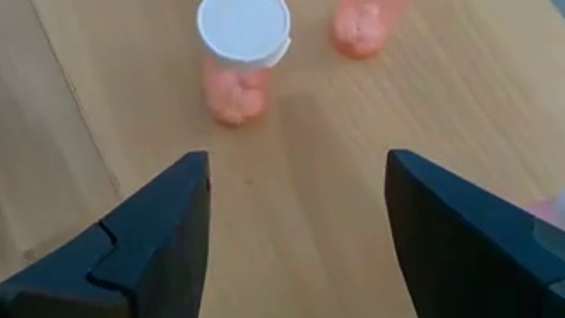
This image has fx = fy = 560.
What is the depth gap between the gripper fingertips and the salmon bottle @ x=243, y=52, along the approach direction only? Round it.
5 centimetres.
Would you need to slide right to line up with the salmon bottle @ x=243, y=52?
No.
